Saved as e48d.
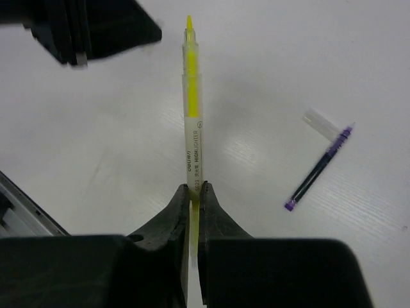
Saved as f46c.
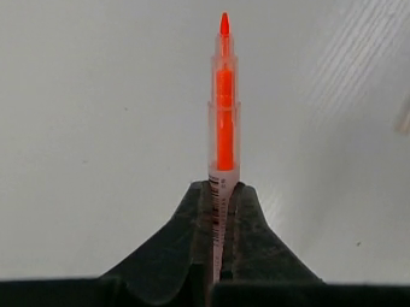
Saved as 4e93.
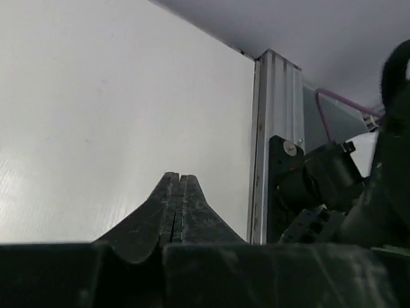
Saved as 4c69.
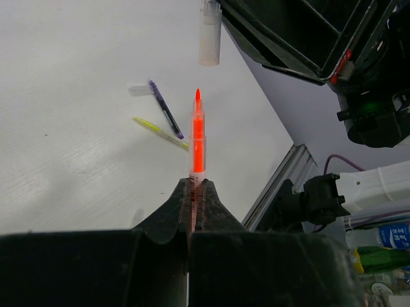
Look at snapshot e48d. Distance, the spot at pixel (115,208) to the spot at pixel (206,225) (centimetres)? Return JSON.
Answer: {"answer_cm": 29.6}
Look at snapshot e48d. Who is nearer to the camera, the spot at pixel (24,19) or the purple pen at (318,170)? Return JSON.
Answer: {"answer": "spot at pixel (24,19)"}
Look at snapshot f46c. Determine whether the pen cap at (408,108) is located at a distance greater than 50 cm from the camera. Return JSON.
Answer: {"answer": false}
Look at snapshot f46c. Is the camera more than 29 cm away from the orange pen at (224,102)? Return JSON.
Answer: {"answer": false}
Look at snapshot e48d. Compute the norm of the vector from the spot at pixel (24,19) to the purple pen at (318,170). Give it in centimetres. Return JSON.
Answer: {"answer_cm": 28.3}
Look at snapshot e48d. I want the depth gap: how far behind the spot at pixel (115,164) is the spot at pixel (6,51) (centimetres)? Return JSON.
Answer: {"answer_cm": 10.2}
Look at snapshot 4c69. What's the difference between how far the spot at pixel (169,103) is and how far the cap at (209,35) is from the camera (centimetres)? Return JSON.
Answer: {"answer_cm": 34.4}
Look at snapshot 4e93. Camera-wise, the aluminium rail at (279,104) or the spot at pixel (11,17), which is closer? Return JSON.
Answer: {"answer": "spot at pixel (11,17)"}
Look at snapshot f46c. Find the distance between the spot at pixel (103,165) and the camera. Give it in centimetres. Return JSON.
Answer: {"answer_cm": 36.6}
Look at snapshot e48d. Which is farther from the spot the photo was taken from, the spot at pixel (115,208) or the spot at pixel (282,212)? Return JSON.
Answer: {"answer": "spot at pixel (115,208)"}
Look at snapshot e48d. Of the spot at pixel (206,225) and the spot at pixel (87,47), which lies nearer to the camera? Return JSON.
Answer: {"answer": "spot at pixel (206,225)"}
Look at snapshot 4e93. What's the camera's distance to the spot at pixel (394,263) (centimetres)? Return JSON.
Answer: {"answer_cm": 15.9}
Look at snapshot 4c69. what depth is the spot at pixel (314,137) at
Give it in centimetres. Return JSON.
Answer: {"answer_cm": 76.2}
